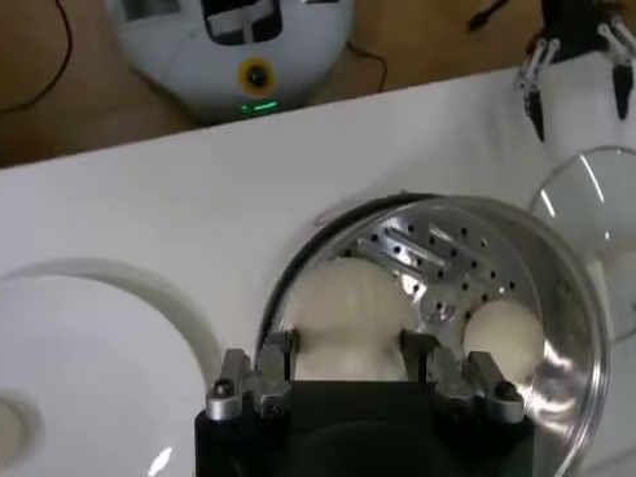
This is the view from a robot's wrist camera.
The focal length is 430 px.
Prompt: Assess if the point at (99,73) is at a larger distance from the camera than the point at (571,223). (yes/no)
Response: yes

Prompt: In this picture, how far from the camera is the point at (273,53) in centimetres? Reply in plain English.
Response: The distance between the lens and the point at (273,53) is 96 centimeters.

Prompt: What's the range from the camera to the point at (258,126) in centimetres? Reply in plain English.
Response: The camera is separated from the point at (258,126) by 49 centimeters.

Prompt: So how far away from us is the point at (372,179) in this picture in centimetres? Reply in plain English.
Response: Judging by eye, the point at (372,179) is 53 centimeters from the camera.

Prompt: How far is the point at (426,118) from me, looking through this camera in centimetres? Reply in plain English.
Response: In camera coordinates, the point at (426,118) has a depth of 54 centimeters.

